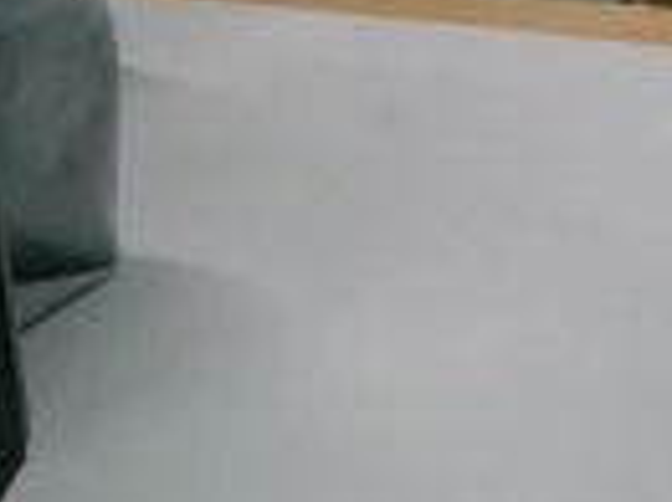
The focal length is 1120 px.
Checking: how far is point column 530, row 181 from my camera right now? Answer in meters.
0.404 meters
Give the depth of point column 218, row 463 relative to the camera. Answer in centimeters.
30.4 centimeters
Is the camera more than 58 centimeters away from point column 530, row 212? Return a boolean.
False
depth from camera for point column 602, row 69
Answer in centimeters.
47.8 centimeters
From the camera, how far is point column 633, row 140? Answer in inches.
16.4 inches
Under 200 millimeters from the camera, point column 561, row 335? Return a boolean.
False
